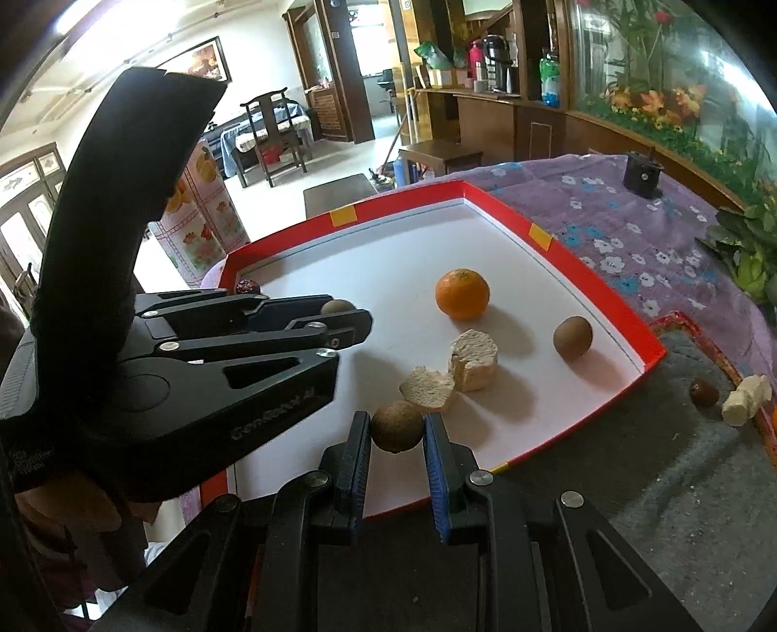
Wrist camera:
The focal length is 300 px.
Grasp planning: width of the orange at pixel (462, 292), in centimeters? Answer: 3.3
Range to the kiwi at pixel (397, 424), in centimeters? Answer: 10.9
